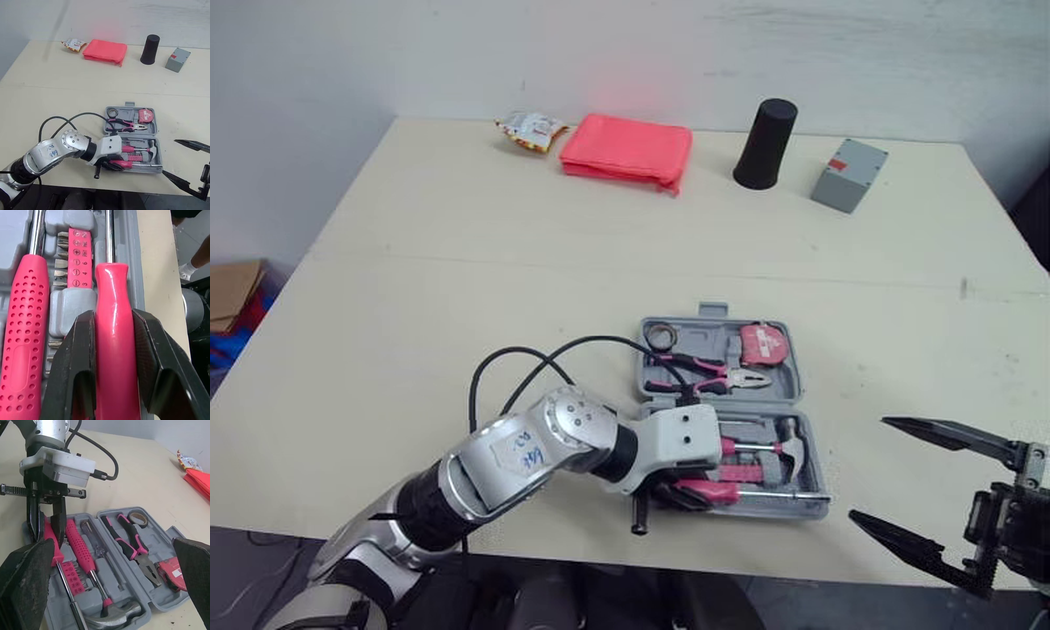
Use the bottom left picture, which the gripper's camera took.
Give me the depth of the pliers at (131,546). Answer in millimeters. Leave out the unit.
283
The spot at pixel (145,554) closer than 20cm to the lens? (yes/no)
No.
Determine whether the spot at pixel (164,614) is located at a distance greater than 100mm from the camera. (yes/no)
Yes.
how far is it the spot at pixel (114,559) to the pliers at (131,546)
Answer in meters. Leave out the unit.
0.041
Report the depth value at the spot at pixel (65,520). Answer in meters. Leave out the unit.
0.244
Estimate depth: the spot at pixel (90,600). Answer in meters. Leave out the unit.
0.206
